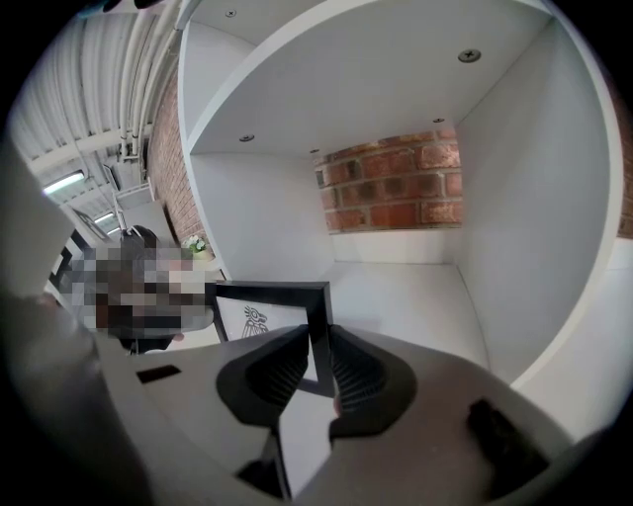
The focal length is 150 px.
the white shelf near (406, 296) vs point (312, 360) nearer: point (312, 360)
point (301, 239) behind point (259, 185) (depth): 2.9 inches
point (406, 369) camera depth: 1.8 inches
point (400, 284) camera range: 8.8 inches
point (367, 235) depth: 11.6 inches
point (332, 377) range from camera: 4.3 inches
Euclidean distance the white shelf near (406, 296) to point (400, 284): 1.3 inches
